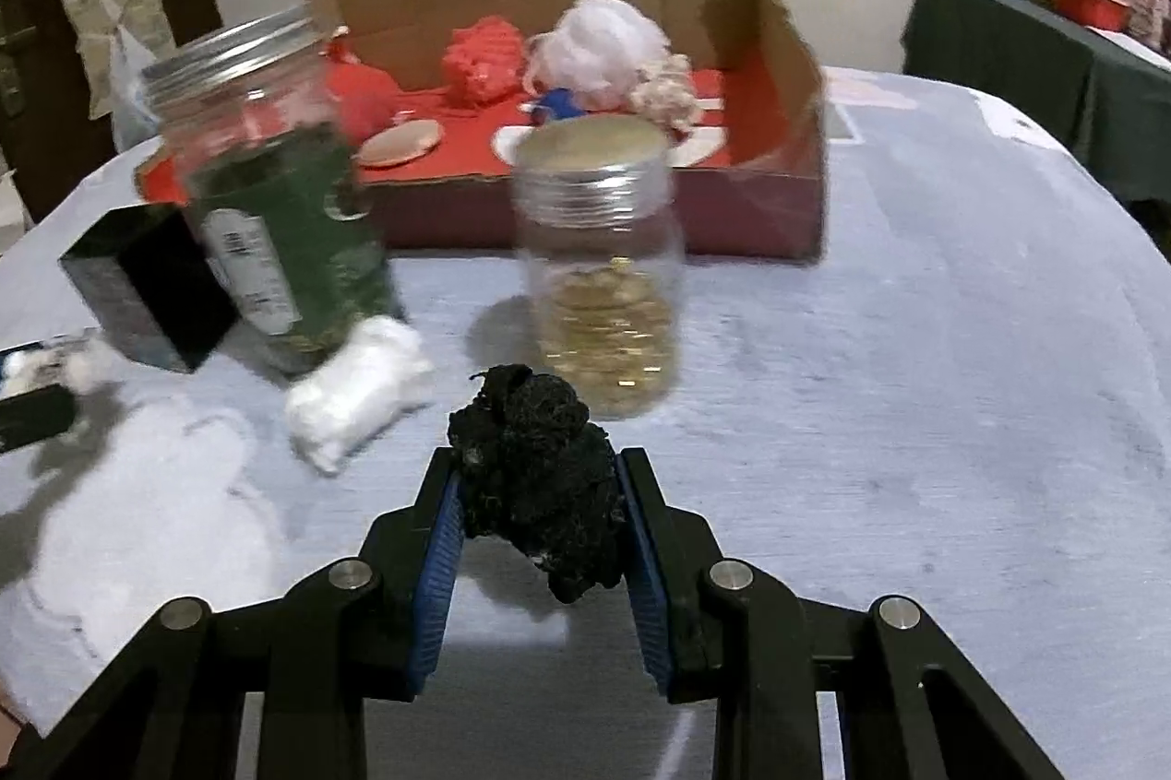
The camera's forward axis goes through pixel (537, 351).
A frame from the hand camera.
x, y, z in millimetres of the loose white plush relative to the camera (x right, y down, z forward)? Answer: (-51, 21, 163)
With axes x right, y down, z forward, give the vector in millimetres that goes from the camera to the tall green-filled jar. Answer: (-73, -26, 152)
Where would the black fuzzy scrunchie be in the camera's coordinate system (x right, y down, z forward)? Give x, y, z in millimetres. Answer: (1, 30, 103)
